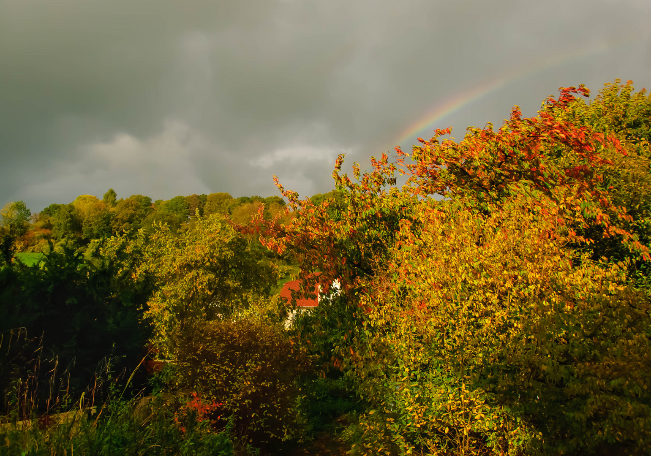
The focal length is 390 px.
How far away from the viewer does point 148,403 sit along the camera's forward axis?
634cm

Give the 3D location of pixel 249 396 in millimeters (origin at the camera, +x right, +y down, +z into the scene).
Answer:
(-2025, 4494, 10398)

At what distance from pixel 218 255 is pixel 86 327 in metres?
11.0

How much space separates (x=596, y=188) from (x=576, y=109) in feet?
22.4

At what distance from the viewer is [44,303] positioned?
11.8 meters

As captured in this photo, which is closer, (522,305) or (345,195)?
(522,305)

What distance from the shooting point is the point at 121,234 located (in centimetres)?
6212

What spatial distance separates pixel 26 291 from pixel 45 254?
1549mm

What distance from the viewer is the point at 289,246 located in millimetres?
10828

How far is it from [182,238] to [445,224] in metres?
21.3

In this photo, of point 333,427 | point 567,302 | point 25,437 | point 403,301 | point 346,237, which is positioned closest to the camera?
point 25,437

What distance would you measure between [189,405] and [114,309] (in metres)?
6.63

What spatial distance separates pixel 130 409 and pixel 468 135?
924cm

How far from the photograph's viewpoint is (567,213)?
7586 millimetres

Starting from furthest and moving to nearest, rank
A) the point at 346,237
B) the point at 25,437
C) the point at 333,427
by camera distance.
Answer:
the point at 333,427 > the point at 346,237 > the point at 25,437

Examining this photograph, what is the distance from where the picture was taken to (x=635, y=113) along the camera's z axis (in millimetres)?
14133

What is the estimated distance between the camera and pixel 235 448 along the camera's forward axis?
9.11 meters

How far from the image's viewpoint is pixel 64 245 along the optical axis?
13.6m

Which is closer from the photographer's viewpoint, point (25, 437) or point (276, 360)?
point (25, 437)

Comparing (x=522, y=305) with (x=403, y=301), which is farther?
(x=403, y=301)

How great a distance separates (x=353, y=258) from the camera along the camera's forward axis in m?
10.7

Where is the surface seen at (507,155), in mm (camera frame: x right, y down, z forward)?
(4374, -1741, 9383)

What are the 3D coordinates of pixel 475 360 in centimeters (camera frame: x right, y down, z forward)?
(229, 203, 597)
